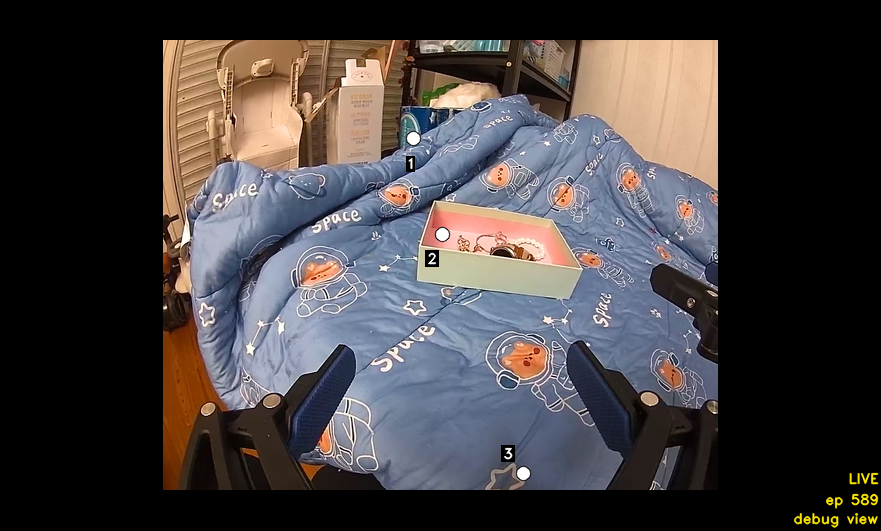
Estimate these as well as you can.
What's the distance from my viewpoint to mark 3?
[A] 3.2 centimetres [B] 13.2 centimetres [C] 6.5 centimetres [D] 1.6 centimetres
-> [B] 13.2 centimetres
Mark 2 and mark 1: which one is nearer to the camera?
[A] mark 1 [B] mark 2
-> [B] mark 2
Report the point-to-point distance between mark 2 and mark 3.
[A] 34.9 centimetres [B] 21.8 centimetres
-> [A] 34.9 centimetres
